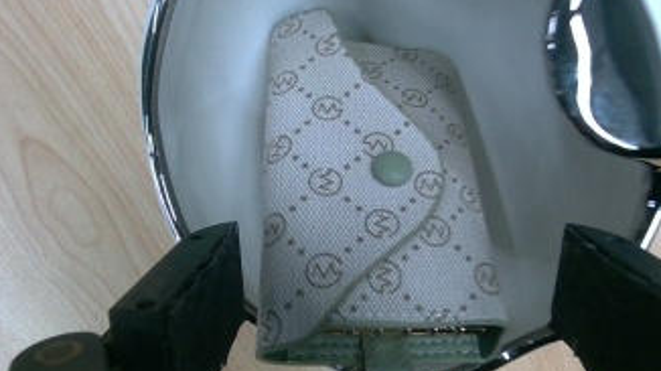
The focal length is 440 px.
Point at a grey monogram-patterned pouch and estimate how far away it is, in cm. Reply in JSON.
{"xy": [384, 305], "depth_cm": 10.5}
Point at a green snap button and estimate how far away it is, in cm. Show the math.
Position in the image: (392, 165)
Opposite edges: (372, 169), (412, 169)
Size in the image = 412 − 372 = 40 px
Actual size ≈ 1.1 cm
Distance = focal length × actual size ÷ size in the image = 440 × 1.1 ÷ 40 = 12.1 cm
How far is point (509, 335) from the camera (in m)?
0.120
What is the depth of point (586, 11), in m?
0.080
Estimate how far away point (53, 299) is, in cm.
16.9
